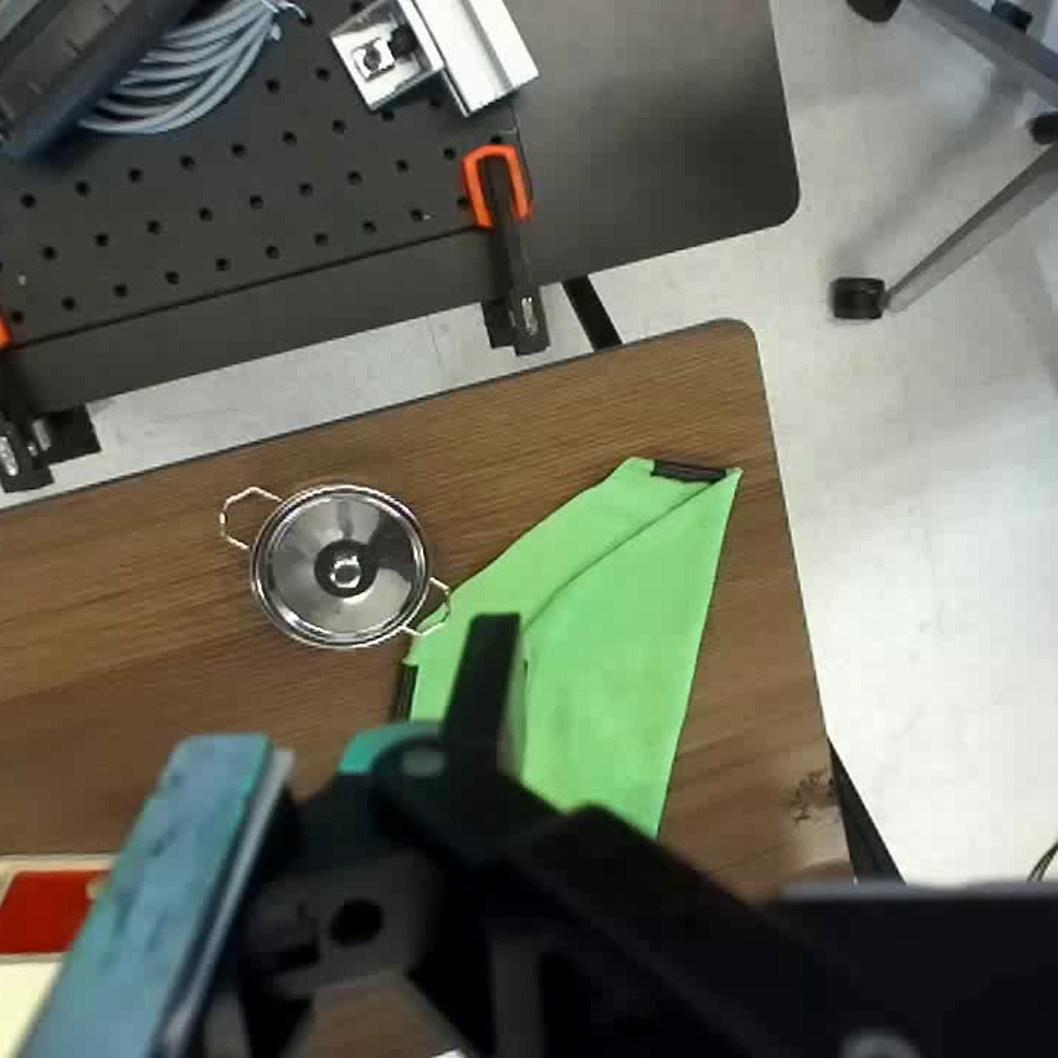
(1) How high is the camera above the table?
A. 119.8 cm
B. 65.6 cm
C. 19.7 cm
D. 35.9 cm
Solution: B. 65.6 cm
